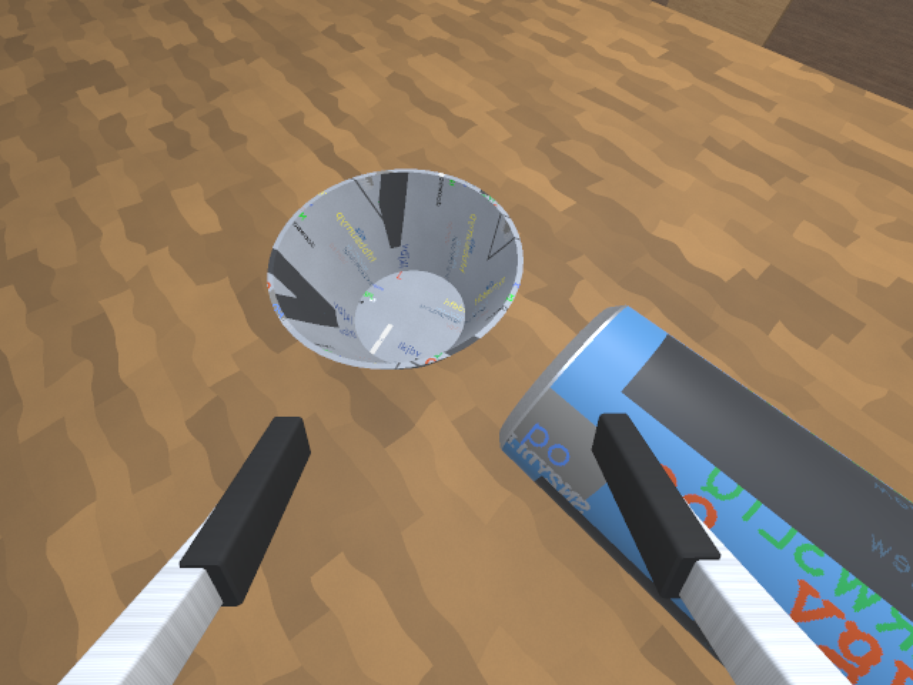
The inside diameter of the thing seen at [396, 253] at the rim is 10.5 cm.
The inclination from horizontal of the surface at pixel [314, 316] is 66°.
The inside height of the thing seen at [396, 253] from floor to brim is 5.0 cm.
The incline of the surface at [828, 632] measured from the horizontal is 34°.
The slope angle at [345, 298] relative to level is 66°.
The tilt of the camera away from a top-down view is 28°.
